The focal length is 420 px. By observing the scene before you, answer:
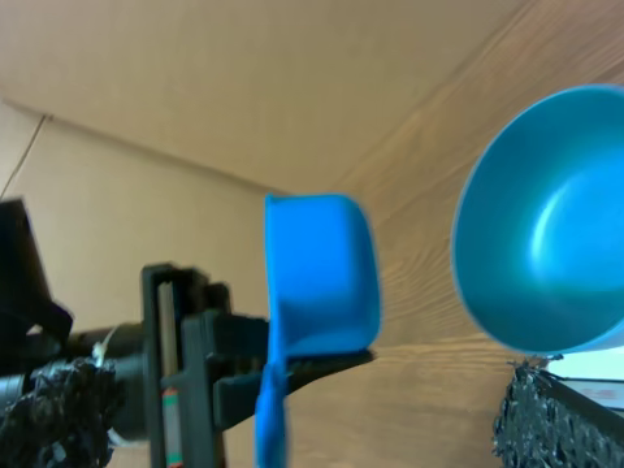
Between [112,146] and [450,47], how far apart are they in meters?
0.670

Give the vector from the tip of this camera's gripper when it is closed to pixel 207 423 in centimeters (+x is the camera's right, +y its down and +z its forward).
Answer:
(-4.2, 4.2, 7.6)

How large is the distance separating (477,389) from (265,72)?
20.03 inches

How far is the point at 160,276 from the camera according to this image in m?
0.195

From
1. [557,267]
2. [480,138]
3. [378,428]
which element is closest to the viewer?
[557,267]

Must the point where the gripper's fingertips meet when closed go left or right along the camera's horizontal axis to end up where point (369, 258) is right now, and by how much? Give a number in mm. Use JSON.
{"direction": "right", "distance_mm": 27}

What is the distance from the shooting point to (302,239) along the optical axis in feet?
0.626

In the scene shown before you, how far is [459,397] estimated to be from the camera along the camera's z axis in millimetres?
428

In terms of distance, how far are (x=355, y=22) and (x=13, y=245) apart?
0.480 meters

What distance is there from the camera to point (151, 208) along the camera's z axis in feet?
2.838

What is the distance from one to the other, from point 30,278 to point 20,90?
0.732 meters

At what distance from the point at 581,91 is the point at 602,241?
0.343ft

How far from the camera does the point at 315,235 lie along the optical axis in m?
0.192

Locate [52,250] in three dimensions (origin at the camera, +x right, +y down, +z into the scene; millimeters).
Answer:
(-484, 30, 784)

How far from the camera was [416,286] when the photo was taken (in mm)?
547

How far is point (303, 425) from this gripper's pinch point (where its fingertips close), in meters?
0.757

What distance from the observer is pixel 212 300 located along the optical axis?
22.9 centimetres

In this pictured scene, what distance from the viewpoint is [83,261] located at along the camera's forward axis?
798 millimetres

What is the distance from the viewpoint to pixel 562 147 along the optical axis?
30.2 centimetres

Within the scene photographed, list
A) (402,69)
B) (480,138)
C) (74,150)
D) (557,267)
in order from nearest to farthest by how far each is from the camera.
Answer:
(557,267)
(480,138)
(402,69)
(74,150)

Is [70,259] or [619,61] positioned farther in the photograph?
[70,259]

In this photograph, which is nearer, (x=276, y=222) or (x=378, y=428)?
(x=276, y=222)

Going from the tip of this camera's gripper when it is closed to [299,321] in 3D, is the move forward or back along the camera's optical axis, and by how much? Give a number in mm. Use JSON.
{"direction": "forward", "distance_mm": 89}

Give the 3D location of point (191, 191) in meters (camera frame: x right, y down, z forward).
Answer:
(-0.257, -0.091, 0.904)

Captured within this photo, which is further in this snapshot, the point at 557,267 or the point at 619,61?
the point at 619,61

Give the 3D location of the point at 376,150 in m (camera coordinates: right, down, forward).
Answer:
(0.118, -0.153, 0.770)

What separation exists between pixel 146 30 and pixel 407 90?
386 millimetres
